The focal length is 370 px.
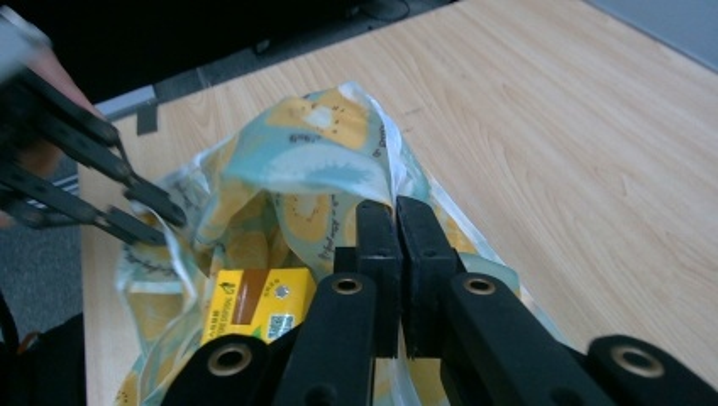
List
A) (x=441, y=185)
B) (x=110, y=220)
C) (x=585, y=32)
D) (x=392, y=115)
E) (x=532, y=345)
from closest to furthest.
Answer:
(x=532, y=345)
(x=110, y=220)
(x=441, y=185)
(x=392, y=115)
(x=585, y=32)

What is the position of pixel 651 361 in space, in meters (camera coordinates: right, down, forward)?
(0.043, 0.024, 0.054)

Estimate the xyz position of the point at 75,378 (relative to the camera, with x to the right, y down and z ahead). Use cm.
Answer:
(-24.1, 15.0, 31.2)

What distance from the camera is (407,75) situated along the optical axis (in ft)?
1.295

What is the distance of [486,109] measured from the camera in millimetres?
355

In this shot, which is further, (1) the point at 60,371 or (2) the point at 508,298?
(1) the point at 60,371

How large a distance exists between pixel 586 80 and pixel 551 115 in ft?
0.226

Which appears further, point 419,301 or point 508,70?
point 508,70

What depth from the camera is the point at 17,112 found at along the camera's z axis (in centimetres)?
18.8

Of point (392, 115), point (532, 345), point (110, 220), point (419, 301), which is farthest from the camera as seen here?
point (392, 115)

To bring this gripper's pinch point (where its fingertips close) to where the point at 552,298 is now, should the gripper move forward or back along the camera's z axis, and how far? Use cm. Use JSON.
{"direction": "forward", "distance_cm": 13.5}

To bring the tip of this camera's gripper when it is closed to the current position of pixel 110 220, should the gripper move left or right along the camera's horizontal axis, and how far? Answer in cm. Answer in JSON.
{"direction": "left", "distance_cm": 14.9}

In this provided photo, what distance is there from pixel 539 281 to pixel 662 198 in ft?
0.423

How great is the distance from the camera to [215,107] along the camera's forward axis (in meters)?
0.386

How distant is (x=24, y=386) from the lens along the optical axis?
31.6cm

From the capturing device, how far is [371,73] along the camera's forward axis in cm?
40.0

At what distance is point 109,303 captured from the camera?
27.0 centimetres

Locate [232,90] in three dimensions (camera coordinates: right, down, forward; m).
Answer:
(-0.137, -0.123, 0.401)

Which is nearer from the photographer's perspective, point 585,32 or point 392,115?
point 392,115

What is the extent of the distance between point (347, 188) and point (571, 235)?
22.4cm

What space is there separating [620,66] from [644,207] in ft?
0.587

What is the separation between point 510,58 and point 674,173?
0.190m

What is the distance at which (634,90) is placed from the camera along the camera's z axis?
1.164 ft

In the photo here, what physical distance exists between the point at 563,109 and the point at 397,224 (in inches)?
12.80

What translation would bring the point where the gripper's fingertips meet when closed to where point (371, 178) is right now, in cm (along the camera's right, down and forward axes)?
(-0.4, -1.5, 1.0)

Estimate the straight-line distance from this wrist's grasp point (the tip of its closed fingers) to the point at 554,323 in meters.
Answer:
0.188

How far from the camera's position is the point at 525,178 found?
1.002 ft
